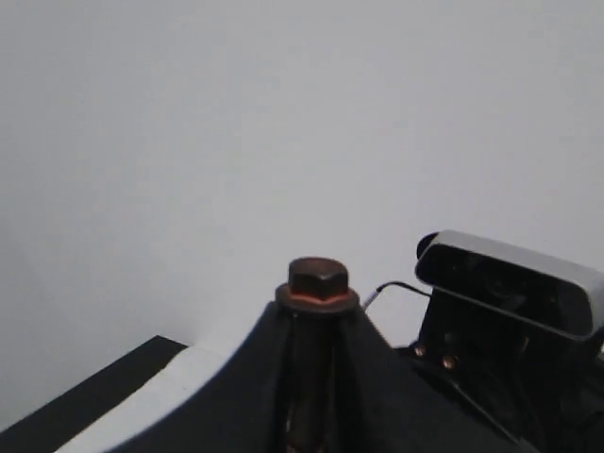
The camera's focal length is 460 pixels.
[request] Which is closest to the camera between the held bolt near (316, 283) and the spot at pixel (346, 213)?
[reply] The held bolt near (316, 283)
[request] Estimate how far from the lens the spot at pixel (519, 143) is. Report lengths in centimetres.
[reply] About 55 centimetres
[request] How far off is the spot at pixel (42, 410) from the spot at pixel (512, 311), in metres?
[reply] About 0.60 metres
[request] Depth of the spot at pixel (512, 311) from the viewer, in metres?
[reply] About 0.19 metres
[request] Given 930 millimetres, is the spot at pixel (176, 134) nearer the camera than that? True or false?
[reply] True
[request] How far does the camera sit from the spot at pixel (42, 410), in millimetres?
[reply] About 583 millimetres
